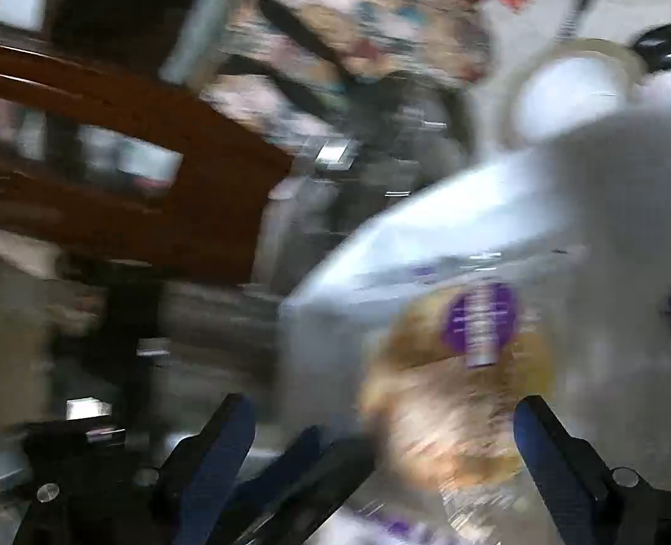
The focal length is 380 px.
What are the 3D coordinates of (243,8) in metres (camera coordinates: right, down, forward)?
(-0.101, -0.267, 0.310)

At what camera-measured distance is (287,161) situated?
0.691 m

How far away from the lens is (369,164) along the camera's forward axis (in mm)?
368

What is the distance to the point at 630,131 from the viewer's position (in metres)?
0.100

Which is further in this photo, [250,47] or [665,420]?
[250,47]

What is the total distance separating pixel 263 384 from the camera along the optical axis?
30.5 cm

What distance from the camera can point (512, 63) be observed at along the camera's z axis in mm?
284

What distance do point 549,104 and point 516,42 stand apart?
0.421ft

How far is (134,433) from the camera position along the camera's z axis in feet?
0.746

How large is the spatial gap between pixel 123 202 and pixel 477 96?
33.21 inches

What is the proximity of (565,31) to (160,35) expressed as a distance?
54.7cm

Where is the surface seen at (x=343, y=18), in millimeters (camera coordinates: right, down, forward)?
(0, -232, 290)

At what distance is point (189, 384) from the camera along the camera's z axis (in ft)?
0.878

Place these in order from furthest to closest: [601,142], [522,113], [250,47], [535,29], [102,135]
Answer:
[102,135]
[250,47]
[535,29]
[522,113]
[601,142]

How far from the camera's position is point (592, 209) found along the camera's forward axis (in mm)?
141

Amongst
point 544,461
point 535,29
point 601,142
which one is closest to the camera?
point 544,461

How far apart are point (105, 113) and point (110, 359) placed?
0.542 metres

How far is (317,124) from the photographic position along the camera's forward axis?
1.397ft

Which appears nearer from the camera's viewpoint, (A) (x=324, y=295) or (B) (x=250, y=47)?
(A) (x=324, y=295)

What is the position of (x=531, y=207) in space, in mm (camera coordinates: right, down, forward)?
(87, -31, 153)

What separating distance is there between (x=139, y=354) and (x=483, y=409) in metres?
0.229

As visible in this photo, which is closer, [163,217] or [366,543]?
[366,543]

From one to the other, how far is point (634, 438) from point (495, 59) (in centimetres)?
34.2
